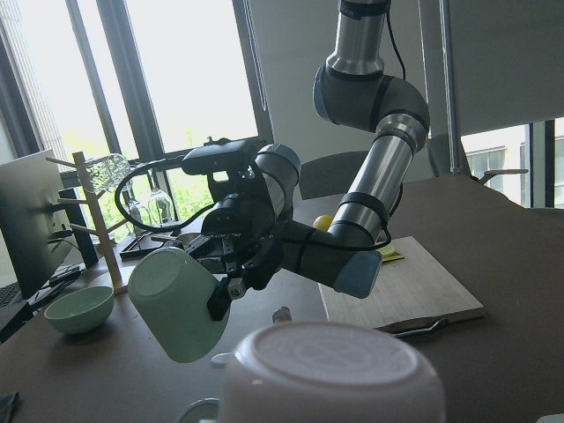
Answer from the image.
> I wonder if the point at (185,399) is further away from the camera than the point at (515,60). Reply YES or NO.
NO
> I wonder if the point at (404,263) is further away from the camera than the point at (51,241). Reply YES or NO.
NO
> I wonder if the point at (14,248) is further away from the camera than the point at (399,274). Reply YES or NO.
YES
> Tell me how far it is between the point at (399,274) and the point at (185,399). Report lengths in millimetres. Leave out the unit.
442
> depth from camera for the point at (445,57)
Report lengths in millimetres. Leave out the unit.
1316
> Q: distance between the point at (51,241) and the point at (404,263)? Report lengths in millimetres. Leave out the unit.
972
> In three-dimensional space, how far apart are the point at (14,248) and the point at (445,57)? Report lengths in millimetres. Leave out the unit.
1335
